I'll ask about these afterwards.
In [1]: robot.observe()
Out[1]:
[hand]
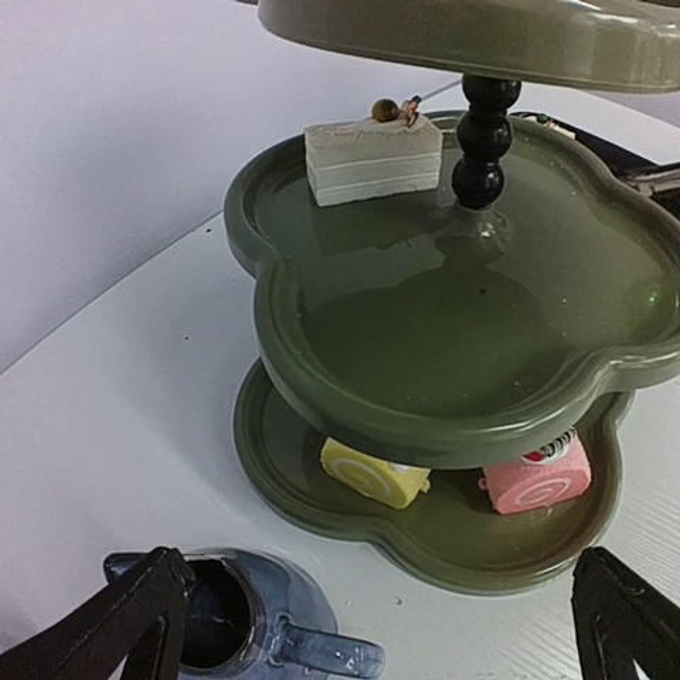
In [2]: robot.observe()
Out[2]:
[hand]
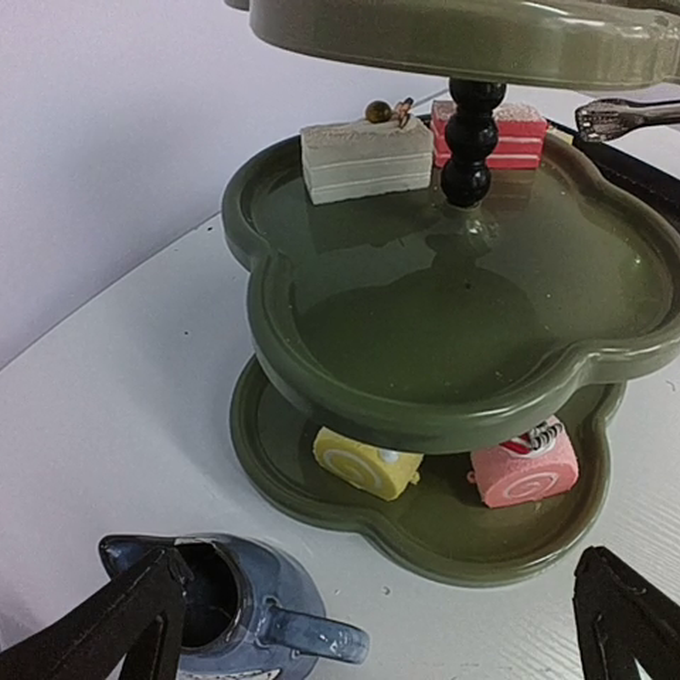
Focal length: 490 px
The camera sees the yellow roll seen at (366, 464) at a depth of 25.3 cm.
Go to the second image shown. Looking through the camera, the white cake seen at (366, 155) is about 24.2 cm away.
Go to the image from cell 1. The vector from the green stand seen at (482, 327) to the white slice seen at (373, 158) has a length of 10.9 cm.
